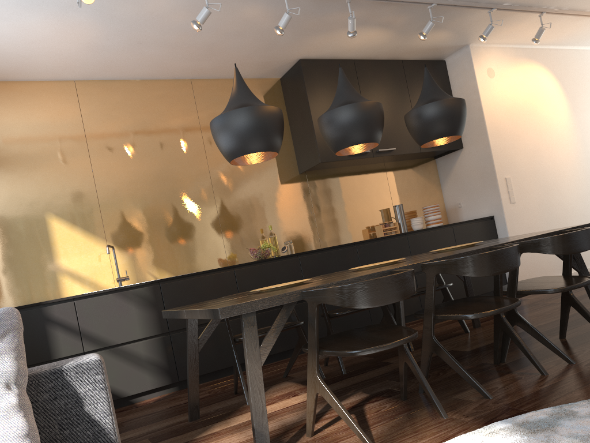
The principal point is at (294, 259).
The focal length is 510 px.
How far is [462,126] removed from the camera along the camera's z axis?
11.0 ft

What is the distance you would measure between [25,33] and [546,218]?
5.46m

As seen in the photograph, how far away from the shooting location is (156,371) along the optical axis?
3.93 m

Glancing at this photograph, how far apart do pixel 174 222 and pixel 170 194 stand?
271mm

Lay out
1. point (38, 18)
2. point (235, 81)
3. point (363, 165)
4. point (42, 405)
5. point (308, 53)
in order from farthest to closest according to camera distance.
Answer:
point (363, 165)
point (308, 53)
point (38, 18)
point (235, 81)
point (42, 405)

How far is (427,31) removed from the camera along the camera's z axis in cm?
446

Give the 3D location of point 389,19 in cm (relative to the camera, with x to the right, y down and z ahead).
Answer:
(86, -217, 461)

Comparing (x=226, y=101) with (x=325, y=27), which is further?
(x=226, y=101)

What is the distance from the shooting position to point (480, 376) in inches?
108

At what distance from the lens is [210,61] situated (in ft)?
15.5

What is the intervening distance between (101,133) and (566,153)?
5284 millimetres

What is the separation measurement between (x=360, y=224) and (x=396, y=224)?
41 centimetres

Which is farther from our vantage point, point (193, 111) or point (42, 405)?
point (193, 111)

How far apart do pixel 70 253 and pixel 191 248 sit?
1060 millimetres

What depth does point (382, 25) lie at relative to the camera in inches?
185

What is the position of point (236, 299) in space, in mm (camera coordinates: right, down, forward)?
(-288, 196, 2507)

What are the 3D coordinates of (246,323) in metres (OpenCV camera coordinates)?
(-0.21, 0.27, 2.18)

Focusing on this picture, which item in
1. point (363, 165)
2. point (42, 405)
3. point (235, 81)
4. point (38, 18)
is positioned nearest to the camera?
point (42, 405)

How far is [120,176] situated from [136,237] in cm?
58

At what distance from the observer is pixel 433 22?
485cm

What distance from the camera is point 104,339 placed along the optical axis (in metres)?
3.78

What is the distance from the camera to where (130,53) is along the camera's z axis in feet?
13.9

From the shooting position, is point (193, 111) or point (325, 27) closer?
point (325, 27)
